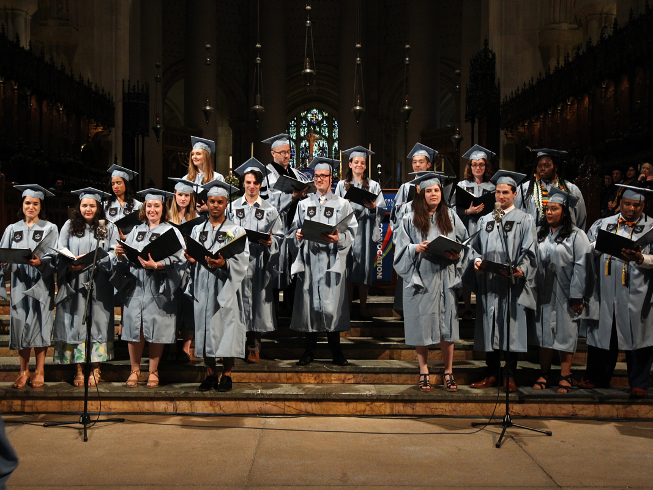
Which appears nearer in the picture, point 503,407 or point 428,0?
point 503,407

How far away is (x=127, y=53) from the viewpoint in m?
19.7

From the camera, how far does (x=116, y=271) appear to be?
6.05 m

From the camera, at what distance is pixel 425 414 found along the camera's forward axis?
5838 mm

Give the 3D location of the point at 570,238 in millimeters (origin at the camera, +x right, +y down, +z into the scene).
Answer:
(2168, -57, 5967)

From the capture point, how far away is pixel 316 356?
22.7 feet

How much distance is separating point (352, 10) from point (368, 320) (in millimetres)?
20694

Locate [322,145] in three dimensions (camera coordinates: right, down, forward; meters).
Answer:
(-0.18, -4.88, 32.81)

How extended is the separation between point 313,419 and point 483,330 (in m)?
1.72

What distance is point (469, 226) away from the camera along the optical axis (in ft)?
23.9

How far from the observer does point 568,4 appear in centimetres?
1763

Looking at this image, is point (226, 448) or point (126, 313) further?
point (126, 313)

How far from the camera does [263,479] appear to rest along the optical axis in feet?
13.8

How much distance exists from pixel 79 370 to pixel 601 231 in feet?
15.6

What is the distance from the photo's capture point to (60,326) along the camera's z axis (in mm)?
5988

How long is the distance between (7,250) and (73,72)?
13.9 m

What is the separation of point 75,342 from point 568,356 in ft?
14.5

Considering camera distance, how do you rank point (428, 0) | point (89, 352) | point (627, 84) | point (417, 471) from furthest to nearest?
point (428, 0), point (627, 84), point (89, 352), point (417, 471)

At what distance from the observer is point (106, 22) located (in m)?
18.8

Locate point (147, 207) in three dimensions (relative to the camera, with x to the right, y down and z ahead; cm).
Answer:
(-165, -34, 612)

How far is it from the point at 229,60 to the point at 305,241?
2423cm

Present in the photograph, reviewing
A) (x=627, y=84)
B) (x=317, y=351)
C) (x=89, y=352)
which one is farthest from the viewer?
(x=627, y=84)

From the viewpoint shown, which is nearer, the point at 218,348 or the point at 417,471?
the point at 417,471
